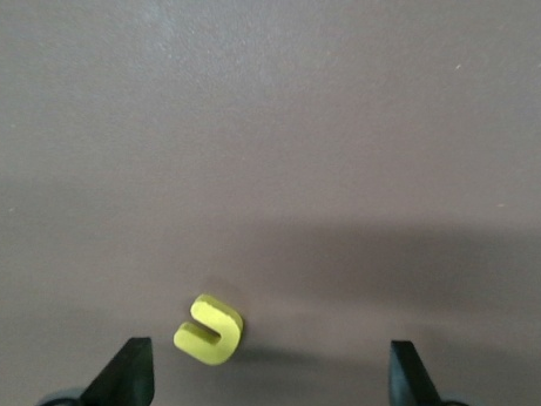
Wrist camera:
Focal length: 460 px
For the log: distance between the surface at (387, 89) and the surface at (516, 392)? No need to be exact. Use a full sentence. The distance separating the surface at (387, 89) and the surface at (516, 392) is roughly 14 cm.
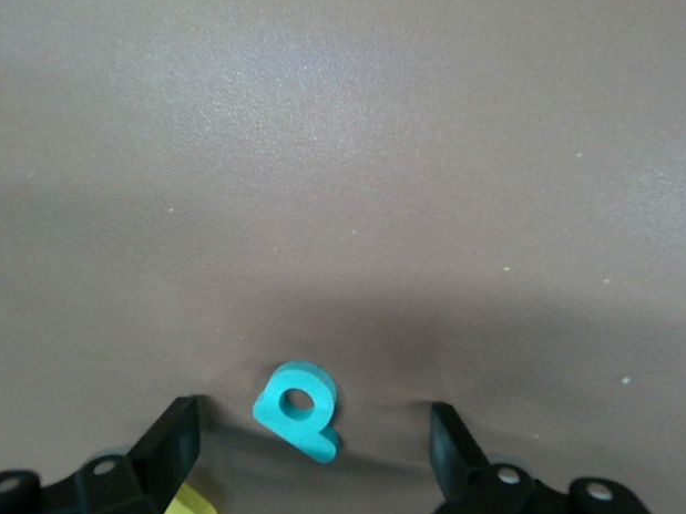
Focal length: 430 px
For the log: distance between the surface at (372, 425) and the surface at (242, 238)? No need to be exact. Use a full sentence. The distance separating the surface at (372, 425) and the surface at (242, 238) is roughly 8 cm.
